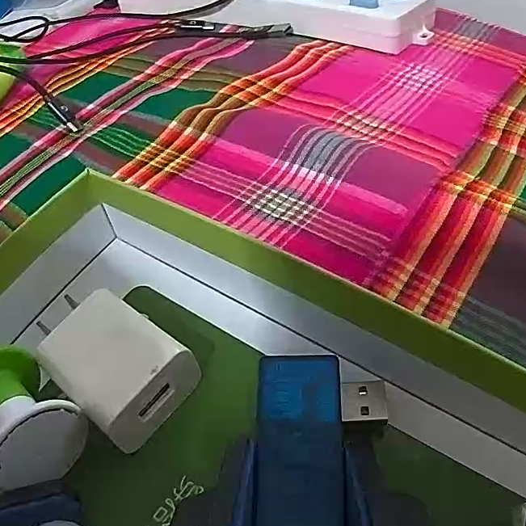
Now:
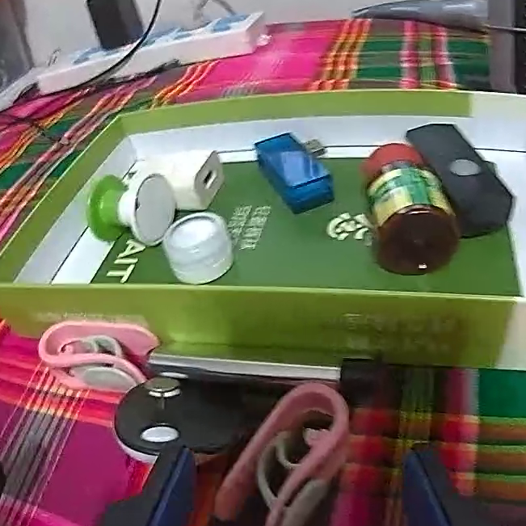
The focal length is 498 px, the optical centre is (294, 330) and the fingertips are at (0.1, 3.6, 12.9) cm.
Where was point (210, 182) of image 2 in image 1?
[156, 408]
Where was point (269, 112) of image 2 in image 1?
[320, 293]
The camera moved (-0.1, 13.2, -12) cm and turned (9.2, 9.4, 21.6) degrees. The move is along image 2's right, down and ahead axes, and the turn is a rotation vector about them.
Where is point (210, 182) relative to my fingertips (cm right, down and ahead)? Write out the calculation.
Same point in image 1: (156, 408)
Lens distortion: small
Corrected for the turn = (156, 408) rotated by (-9.2, -9.4, -21.6) degrees = (115, 566)
Parallax in y = 566 - 182 = 384 px
Pixels from centre = 566 - 330 = 236 px
Depth = (focal length * move down - pixels from centre * move ahead) / parallax = (498 * 13.2 - 236 * (-12)) / 384 = (6573.6 - (-2832)) / 384 = 9405.6 / 384 = 24.5 cm
Right of the camera ~ -4.3 cm
Down from the camera ~ -7.6 cm
Offset = (right, down, depth) - fingertips = (-4.3, -7.6, 24.5) - (0.1, 3.6, 12.9) = (-4.4, -11.2, 11.6) cm
Would the fingertips close on that exact spot? no
